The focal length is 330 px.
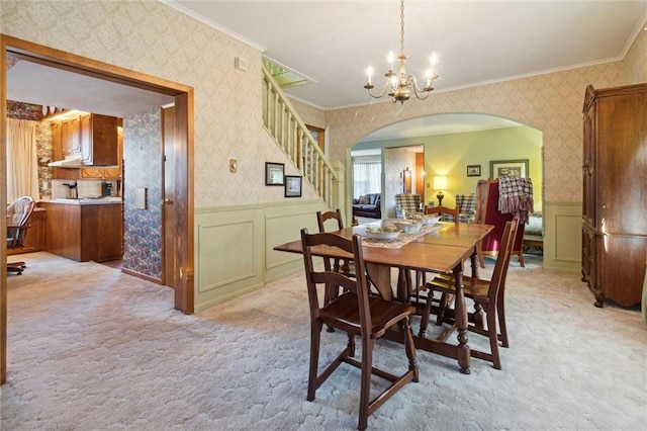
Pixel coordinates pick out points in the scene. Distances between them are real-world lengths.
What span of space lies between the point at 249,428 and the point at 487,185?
4727 mm

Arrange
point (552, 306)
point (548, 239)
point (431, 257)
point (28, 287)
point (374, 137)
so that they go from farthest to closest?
1. point (374, 137)
2. point (548, 239)
3. point (28, 287)
4. point (552, 306)
5. point (431, 257)

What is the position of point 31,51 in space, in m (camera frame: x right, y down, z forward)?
(-1.83, -1.03, 2.05)

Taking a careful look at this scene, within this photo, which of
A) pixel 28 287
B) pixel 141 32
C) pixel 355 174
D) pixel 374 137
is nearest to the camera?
pixel 141 32

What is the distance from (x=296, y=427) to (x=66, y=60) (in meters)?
2.68

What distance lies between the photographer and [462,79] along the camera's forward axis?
15.5 ft

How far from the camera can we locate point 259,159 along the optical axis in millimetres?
3756

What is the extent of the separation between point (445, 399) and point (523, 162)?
742 cm

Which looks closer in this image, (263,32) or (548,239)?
(263,32)

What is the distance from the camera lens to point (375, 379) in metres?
1.95

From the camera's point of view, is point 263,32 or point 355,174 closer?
point 263,32

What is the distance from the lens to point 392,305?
1854 millimetres

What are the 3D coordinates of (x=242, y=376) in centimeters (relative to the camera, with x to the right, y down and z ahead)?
(-49, 98, 199)

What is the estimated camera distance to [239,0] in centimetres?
279

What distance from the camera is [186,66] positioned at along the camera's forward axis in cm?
296

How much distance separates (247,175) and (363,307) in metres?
2.47

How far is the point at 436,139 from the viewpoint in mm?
8828

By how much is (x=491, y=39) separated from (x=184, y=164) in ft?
11.3

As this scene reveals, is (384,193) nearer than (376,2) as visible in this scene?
No

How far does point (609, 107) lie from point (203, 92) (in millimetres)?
3757

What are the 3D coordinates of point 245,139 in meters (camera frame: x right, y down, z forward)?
(-0.85, -0.83, 3.56)

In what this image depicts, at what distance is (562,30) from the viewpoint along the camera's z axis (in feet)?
11.0

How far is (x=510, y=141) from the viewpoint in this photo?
777cm
